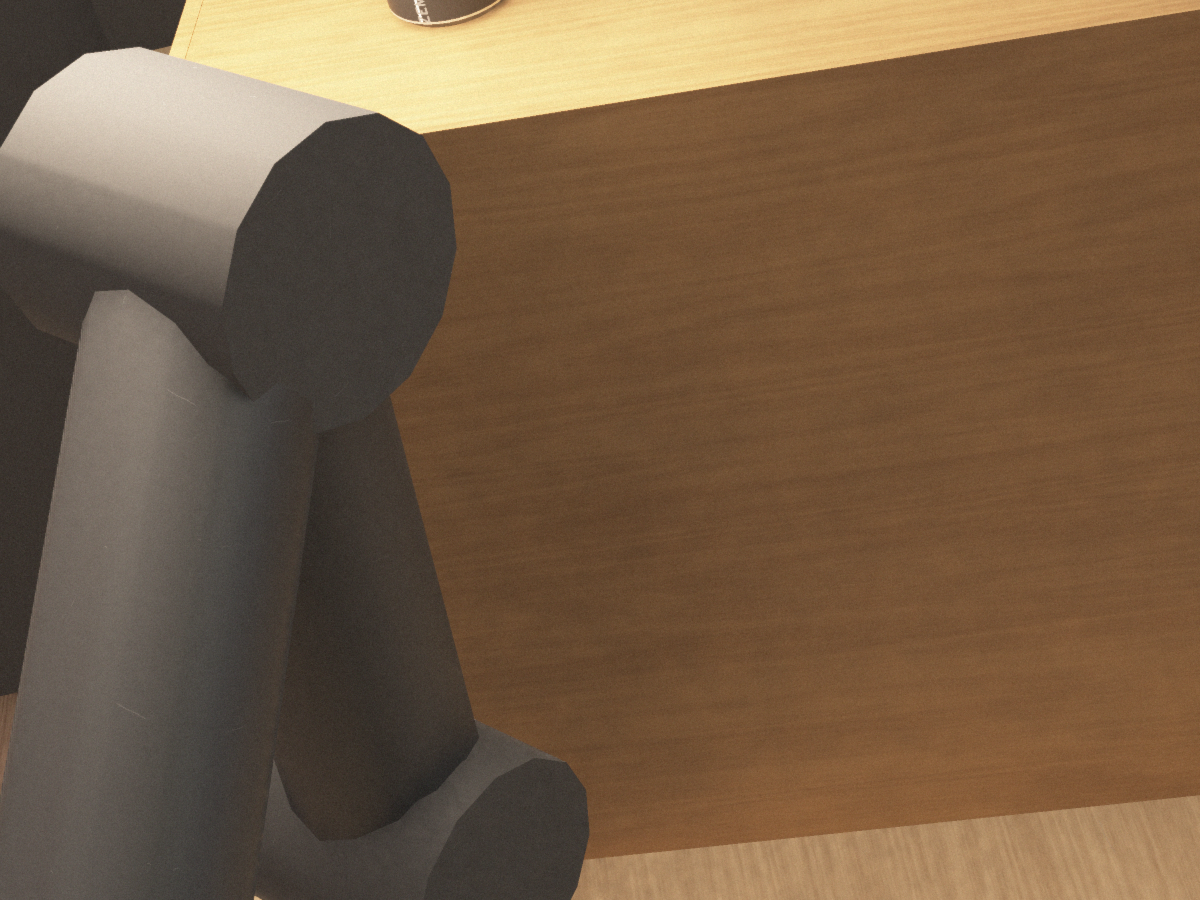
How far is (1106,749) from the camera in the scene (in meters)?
1.05

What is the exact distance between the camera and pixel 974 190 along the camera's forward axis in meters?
0.84

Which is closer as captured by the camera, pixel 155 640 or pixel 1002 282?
pixel 155 640

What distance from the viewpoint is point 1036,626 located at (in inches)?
39.24

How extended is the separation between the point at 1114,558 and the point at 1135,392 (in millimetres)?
94

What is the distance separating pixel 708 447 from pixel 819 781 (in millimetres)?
222

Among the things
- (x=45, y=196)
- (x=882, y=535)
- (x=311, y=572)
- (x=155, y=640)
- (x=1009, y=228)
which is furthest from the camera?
(x=882, y=535)

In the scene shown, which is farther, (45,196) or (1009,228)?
(1009,228)

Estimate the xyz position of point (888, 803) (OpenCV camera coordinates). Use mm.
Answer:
(139, 171, 1082)

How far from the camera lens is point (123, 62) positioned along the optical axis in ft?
2.43

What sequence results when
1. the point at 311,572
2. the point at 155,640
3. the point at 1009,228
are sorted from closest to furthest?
1. the point at 155,640
2. the point at 311,572
3. the point at 1009,228

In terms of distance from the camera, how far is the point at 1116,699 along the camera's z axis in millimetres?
1027

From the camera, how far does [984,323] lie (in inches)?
34.75

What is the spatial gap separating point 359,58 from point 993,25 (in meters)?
0.25

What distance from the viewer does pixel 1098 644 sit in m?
1.00

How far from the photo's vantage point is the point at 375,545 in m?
0.79

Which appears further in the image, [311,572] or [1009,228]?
[1009,228]

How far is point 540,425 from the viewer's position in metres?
0.93

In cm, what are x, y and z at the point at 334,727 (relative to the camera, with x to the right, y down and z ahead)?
(-9.8, 10.2, 82.7)

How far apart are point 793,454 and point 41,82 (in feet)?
4.14

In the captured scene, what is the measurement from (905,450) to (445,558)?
0.21 metres

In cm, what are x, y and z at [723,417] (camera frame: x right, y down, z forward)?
(5.1, -1.3, 92.0)

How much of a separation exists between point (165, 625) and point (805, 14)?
342 millimetres
